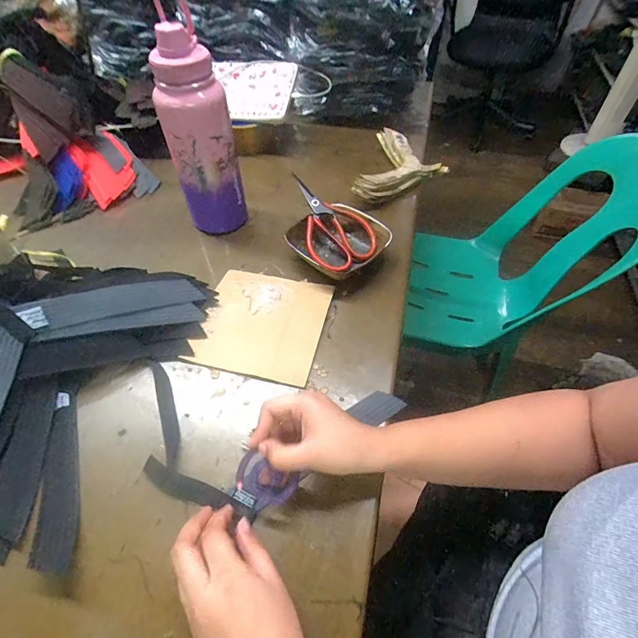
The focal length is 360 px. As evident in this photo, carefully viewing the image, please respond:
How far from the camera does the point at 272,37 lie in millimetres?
796

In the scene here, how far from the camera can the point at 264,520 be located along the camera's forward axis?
0.327 metres

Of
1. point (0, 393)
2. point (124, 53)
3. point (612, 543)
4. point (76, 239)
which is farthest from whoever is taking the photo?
point (124, 53)

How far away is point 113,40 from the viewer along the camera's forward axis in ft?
3.002

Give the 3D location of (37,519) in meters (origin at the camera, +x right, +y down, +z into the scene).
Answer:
(-0.260, 0.185, 0.333)

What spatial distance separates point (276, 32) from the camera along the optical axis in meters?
0.785

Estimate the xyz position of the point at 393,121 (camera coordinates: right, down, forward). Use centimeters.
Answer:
(17.3, -46.0, 83.9)

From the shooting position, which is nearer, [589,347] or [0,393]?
[0,393]

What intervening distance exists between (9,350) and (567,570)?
50.3cm

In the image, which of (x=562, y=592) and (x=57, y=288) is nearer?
(x=562, y=592)

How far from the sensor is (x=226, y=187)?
21.09 inches

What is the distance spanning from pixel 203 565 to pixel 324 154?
0.787 m

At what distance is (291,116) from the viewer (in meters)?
0.876

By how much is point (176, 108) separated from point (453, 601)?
2.040 feet

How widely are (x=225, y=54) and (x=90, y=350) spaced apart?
799 mm

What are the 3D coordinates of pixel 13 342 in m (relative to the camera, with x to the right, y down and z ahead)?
(-0.321, 0.025, 0.378)

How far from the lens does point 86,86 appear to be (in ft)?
2.233

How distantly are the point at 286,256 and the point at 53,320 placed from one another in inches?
11.66

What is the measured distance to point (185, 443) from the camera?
0.368m

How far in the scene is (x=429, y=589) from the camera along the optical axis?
1.206 feet

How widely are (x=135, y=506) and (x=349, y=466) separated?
0.206m

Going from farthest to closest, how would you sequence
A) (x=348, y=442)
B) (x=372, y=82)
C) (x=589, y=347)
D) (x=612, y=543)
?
1. (x=589, y=347)
2. (x=372, y=82)
3. (x=348, y=442)
4. (x=612, y=543)

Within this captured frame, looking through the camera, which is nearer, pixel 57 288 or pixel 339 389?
pixel 339 389
